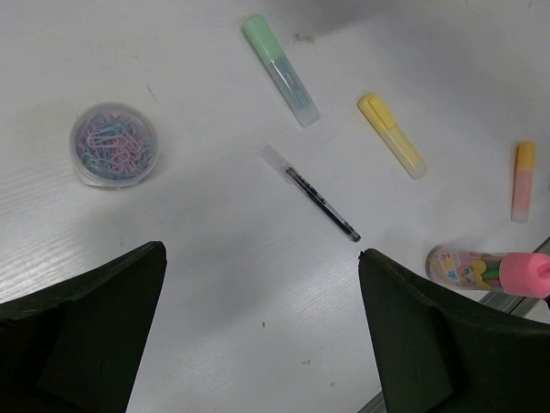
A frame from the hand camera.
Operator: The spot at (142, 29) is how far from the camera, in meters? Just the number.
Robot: 0.316
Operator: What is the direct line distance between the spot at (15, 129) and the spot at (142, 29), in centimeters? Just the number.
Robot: 13.5
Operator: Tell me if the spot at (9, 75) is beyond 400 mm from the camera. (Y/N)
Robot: N.
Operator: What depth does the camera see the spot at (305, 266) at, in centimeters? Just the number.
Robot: 36.3
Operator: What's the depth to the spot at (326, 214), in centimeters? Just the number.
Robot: 37.6
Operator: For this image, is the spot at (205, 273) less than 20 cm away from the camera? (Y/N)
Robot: N.
